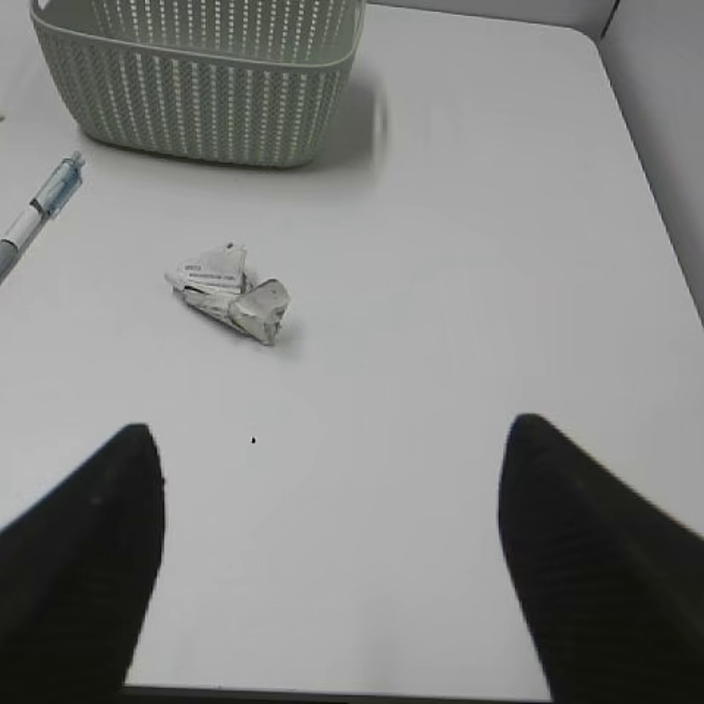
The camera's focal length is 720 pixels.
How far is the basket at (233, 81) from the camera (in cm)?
46.4
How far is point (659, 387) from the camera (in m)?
0.431
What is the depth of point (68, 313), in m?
0.415
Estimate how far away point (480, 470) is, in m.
0.382
